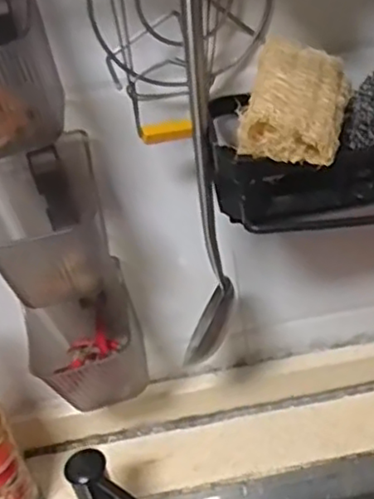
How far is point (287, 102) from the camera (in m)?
0.476
